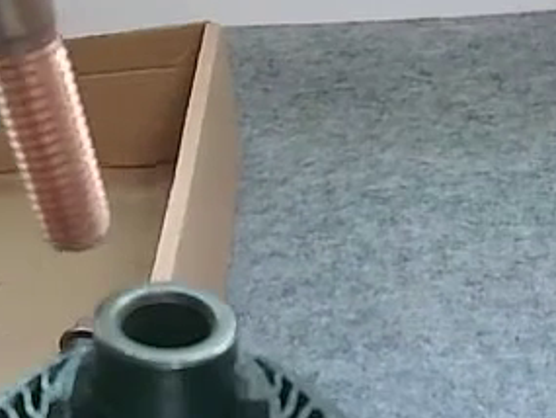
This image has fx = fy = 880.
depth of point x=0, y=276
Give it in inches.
13.9in.

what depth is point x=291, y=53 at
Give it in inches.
17.2in.

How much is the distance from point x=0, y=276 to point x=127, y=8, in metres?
0.171m.

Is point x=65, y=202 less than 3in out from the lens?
No.

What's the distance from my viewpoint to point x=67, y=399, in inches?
4.5in.

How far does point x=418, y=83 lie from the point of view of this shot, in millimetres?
401mm.

